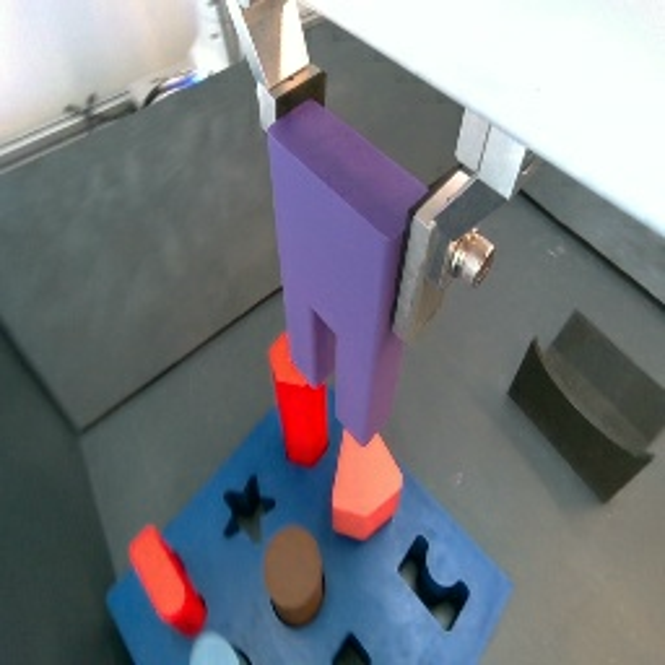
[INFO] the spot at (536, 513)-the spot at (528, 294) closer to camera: the spot at (536, 513)
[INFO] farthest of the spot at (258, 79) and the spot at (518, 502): the spot at (518, 502)
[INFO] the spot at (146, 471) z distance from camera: 0.42 m
